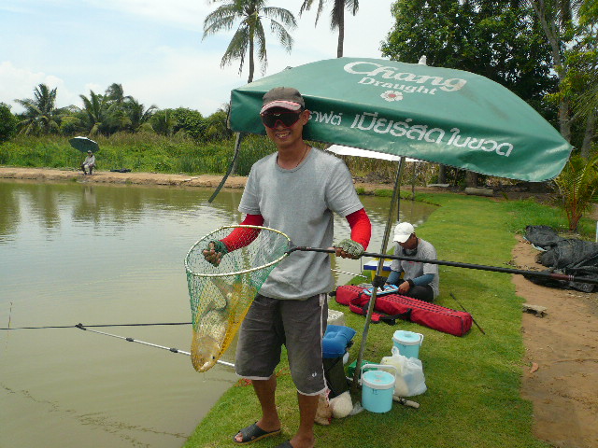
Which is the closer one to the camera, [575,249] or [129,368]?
[129,368]

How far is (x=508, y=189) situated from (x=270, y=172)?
21.0 m

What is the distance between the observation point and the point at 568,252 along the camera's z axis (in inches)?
277

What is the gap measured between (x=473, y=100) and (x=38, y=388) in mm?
4038

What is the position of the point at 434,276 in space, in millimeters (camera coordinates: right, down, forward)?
(1624, 635, 5402)

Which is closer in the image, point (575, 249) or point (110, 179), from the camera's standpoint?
point (575, 249)

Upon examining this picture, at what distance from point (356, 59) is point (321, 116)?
0.72 meters

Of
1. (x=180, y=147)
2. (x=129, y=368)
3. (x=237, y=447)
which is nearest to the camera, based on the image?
(x=237, y=447)

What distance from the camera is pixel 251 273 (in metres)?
2.23

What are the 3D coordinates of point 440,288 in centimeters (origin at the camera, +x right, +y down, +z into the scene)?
(194, 89, 616)

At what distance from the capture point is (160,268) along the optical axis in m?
7.40

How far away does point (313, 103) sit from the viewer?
258cm

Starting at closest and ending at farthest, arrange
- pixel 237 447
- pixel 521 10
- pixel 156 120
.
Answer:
pixel 237 447 < pixel 521 10 < pixel 156 120

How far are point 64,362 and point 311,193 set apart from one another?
3.36 meters

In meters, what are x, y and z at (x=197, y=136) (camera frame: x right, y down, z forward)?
(-9.01, -7.77, 39.94)

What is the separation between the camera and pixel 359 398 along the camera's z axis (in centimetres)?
321

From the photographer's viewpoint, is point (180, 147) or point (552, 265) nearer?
point (552, 265)

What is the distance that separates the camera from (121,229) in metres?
10.7

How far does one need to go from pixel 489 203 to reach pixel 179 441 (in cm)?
1636

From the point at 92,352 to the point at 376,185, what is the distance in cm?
1844

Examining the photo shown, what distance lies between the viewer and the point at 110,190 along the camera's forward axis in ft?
63.2

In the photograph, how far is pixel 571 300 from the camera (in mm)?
5934

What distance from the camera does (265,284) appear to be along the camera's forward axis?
235 centimetres
